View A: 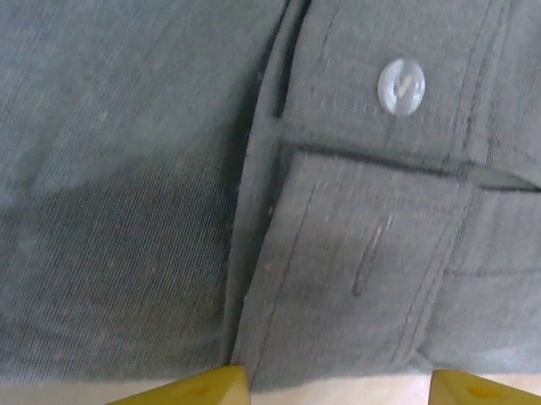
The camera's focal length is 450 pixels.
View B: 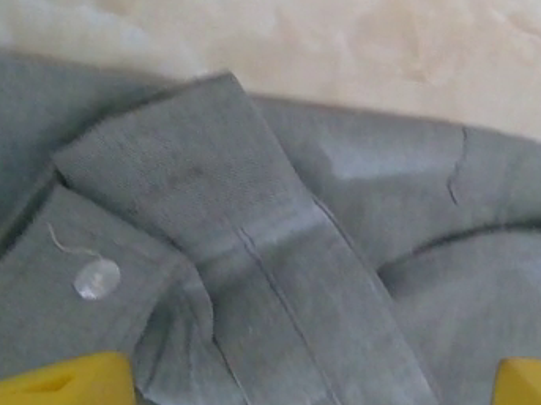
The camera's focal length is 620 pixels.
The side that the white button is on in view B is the left.
